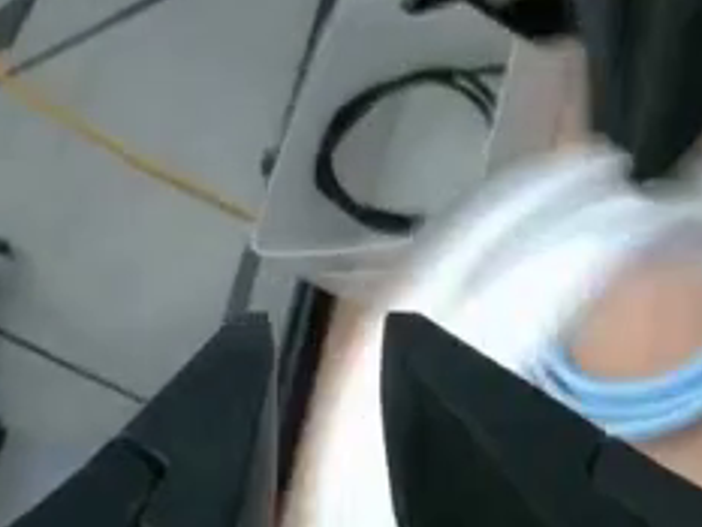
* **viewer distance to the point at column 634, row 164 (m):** 0.20
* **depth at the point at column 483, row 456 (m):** 0.08
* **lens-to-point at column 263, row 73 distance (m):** 2.50
